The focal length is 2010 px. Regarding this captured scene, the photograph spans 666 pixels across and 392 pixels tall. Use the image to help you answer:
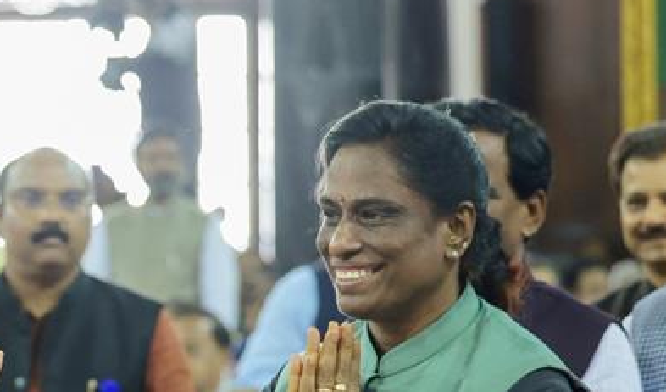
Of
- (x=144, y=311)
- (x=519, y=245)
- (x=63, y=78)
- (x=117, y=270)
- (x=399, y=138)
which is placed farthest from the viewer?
(x=63, y=78)

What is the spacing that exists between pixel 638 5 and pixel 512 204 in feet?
22.5

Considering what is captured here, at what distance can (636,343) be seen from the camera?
3781mm

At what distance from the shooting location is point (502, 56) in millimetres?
11359

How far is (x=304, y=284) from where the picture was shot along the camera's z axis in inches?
205

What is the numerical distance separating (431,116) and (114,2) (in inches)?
303

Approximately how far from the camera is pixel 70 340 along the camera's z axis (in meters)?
4.50

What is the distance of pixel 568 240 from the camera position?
1079 centimetres

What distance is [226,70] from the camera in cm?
1418

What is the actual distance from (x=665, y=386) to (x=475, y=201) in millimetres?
861

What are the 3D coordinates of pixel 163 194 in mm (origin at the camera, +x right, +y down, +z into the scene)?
(-772, -8, 9146)

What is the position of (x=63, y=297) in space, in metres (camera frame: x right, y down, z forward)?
(-0.62, 0.23, 4.58)

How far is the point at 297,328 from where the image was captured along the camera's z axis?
5.18 metres

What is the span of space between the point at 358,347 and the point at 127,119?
11.4 m

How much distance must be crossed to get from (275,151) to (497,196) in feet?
19.1

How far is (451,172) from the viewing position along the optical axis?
2.93 m

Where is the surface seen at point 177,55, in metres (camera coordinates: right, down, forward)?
(-0.85, -0.77, 10.95)

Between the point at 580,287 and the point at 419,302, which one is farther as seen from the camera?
the point at 580,287

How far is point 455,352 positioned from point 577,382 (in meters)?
0.18

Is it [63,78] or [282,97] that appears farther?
[63,78]

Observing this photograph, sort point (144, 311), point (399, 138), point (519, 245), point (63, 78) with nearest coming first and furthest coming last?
point (399, 138) < point (519, 245) < point (144, 311) < point (63, 78)

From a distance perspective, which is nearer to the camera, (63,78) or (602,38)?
(602,38)

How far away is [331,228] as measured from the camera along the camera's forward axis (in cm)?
296
